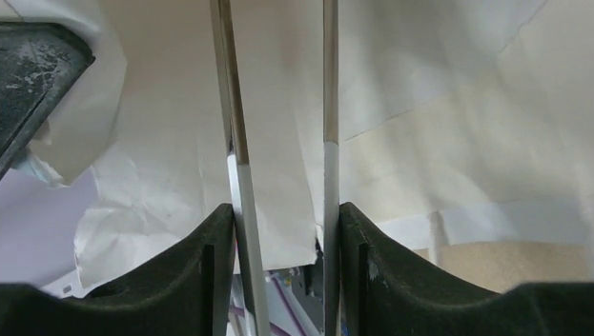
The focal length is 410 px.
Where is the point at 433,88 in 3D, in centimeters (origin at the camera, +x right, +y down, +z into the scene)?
(5.8, -3.3, 17.4)

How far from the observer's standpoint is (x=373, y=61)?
205 millimetres

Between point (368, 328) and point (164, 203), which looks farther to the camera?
point (164, 203)

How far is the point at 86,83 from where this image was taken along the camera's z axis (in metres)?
0.13

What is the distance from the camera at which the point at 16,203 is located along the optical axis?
2.067 feet

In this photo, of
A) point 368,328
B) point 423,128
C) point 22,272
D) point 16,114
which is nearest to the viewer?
point 368,328

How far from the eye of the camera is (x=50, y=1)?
0.10 meters

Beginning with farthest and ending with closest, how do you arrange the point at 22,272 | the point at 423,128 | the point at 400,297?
the point at 22,272, the point at 423,128, the point at 400,297

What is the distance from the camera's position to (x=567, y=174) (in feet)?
0.44

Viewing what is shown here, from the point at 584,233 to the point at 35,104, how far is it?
0.581ft

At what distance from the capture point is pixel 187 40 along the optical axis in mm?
171

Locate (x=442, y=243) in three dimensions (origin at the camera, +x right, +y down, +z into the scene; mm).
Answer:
(73, 38, 207)

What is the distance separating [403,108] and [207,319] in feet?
0.46

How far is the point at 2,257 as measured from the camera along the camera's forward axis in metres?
0.65

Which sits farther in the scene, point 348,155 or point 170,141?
point 348,155

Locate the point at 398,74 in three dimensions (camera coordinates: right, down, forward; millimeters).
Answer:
(47, -43, 191)

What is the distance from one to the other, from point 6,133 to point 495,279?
19.6 cm

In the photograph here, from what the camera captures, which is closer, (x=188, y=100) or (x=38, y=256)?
(x=188, y=100)

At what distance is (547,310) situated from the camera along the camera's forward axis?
34mm

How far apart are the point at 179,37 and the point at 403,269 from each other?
0.438ft

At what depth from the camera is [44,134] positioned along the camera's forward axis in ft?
0.45

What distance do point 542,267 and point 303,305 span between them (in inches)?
12.22

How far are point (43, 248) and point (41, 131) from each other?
0.64 meters
